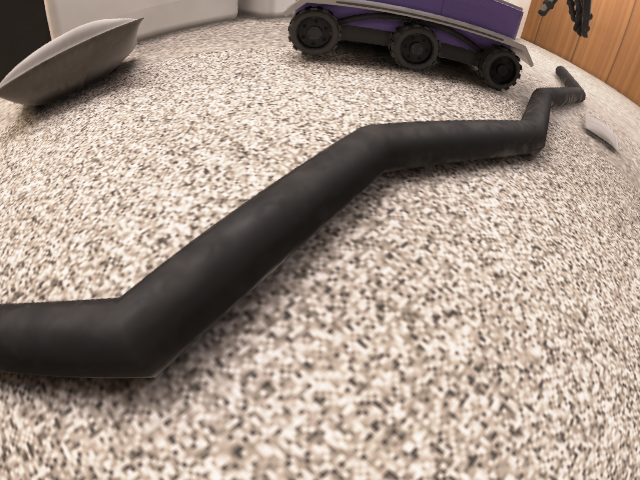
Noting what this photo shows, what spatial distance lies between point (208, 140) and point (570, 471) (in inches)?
24.16

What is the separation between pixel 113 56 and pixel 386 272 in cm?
79.8

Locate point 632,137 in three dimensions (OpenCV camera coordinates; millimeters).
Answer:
(1346, -442, 875)

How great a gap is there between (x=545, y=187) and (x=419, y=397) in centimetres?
44.7

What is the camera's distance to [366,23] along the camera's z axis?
73.1 cm

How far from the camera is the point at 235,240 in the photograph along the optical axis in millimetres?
252

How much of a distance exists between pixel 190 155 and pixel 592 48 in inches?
134.29

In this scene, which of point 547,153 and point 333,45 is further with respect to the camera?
point 333,45

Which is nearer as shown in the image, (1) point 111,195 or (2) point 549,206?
(1) point 111,195

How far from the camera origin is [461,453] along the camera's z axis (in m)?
0.20

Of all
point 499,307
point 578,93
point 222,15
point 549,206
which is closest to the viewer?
point 499,307

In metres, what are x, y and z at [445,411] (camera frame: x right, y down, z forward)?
(0.104, 0.142, 0.228)

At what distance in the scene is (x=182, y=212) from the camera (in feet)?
1.17

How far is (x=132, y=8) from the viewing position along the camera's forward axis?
0.81m

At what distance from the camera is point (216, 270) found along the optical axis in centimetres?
23.8

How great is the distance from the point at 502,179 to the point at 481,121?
0.10 metres

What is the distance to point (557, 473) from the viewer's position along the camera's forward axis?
0.589 ft

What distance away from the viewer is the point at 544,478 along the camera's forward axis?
17.9 centimetres

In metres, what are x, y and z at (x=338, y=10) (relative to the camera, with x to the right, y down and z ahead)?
(0.049, -0.607, 0.706)

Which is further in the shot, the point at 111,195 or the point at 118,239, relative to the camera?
the point at 111,195

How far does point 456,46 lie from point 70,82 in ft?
3.42

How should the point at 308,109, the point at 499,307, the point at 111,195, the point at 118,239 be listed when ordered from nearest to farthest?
the point at 499,307 < the point at 118,239 < the point at 111,195 < the point at 308,109

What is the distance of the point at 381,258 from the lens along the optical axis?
333 mm
